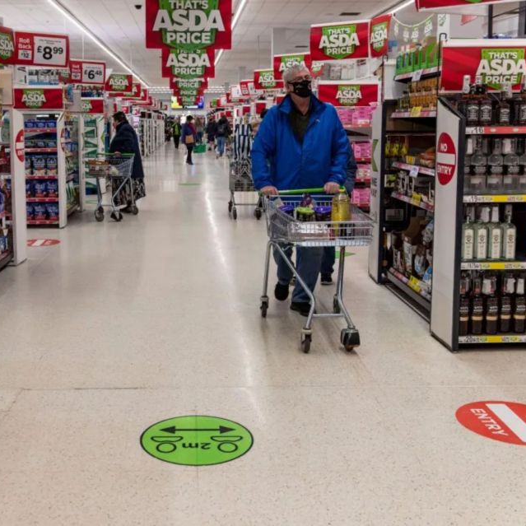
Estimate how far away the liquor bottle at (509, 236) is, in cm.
458.6
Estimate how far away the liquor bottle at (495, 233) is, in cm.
458.6
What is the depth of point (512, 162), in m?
4.578
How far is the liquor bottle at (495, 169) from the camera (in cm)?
457.4
